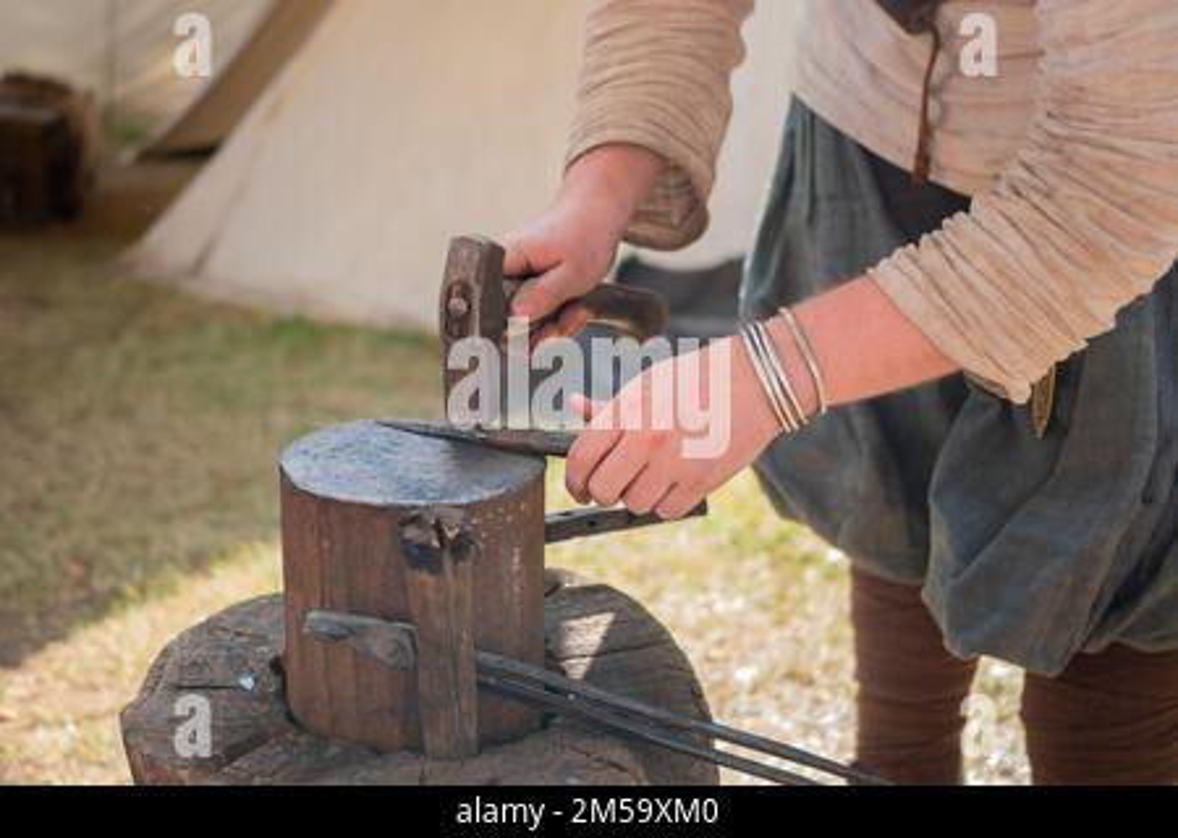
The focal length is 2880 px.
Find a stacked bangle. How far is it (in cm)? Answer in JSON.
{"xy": [778, 375], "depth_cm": 168.0}
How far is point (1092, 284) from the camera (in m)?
1.652
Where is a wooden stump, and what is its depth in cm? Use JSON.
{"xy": [299, 755], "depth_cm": 173.3}
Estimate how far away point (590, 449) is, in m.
1.694
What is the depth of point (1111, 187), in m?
1.637
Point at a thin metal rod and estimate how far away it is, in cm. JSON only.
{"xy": [676, 721], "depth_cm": 173.6}
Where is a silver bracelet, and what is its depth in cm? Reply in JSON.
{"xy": [807, 357], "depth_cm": 168.0}
